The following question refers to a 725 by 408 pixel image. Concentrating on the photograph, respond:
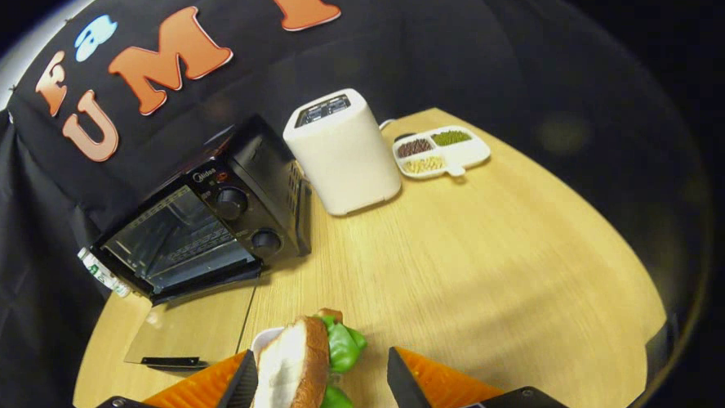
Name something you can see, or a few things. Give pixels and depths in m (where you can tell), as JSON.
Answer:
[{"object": "black toaster oven", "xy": [210, 221]}, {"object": "white box-shaped appliance", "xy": [341, 152], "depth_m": 0.334}, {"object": "small divided dish", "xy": [442, 152], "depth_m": 0.418}, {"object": "round wooden table", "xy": [503, 284], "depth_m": 0.233}]

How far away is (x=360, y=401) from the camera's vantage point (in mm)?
172

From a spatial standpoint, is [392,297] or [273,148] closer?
[392,297]

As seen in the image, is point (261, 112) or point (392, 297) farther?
point (261, 112)

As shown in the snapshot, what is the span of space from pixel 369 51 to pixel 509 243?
0.600 m

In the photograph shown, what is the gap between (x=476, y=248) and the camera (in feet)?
0.923

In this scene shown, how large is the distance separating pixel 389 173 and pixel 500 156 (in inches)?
7.70

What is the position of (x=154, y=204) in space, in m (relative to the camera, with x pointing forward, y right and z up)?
(0.252, -0.245, 0.011)

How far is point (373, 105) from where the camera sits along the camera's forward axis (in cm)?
67.4

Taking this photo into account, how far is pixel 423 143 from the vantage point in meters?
0.462

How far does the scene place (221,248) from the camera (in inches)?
14.89

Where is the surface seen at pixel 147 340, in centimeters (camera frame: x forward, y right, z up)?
(30.3, -38.3, -27.1)

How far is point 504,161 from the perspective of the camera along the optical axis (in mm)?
378

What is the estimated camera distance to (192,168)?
0.241 m

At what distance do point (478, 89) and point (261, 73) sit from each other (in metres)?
0.580

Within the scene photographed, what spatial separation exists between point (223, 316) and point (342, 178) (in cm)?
28.1

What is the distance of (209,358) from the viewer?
0.830ft

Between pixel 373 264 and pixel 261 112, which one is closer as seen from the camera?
pixel 373 264
